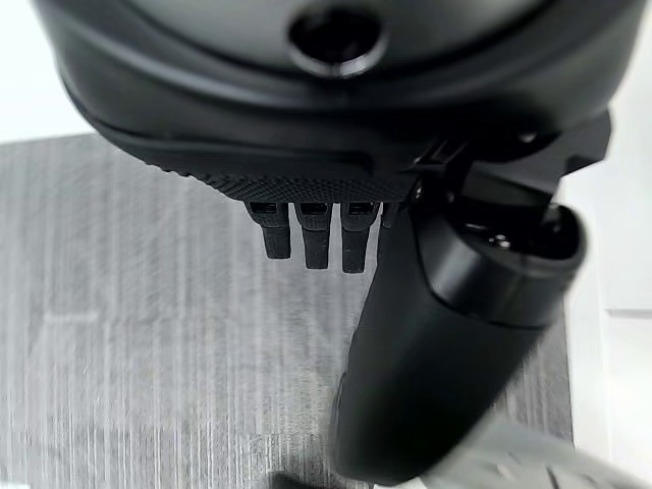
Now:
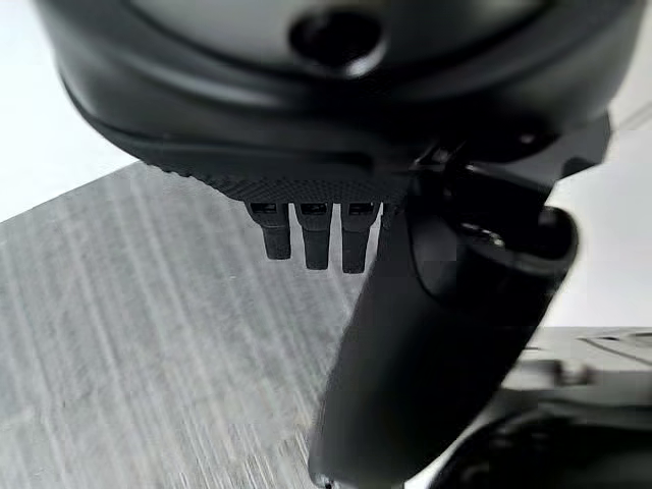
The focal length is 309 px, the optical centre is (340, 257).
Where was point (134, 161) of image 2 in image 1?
hidden
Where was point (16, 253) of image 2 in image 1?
[124, 164]
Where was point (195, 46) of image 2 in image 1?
on the gripper
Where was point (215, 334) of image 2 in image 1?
[281, 312]
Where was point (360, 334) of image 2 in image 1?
on the gripper
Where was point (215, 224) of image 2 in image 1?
hidden
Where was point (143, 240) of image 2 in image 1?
hidden
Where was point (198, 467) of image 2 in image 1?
[225, 424]
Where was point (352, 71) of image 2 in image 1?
moved
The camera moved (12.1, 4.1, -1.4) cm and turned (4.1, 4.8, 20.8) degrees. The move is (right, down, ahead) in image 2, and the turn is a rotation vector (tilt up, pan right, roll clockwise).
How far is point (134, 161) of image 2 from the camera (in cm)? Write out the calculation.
Same point in image 1: hidden, so can't triangulate
Depth ≈ 60.0 cm
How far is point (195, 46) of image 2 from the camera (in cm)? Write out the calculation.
Same point in image 1: it moves with the camera, so can't triangulate
Depth ≈ 4.4 cm
